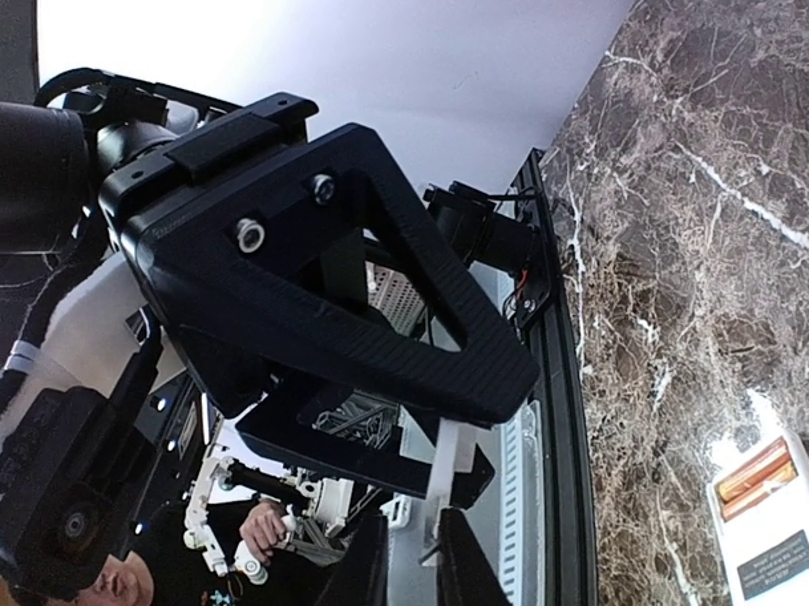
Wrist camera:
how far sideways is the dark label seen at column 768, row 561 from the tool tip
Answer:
14.7 cm right
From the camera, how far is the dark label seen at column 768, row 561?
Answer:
12.6 cm
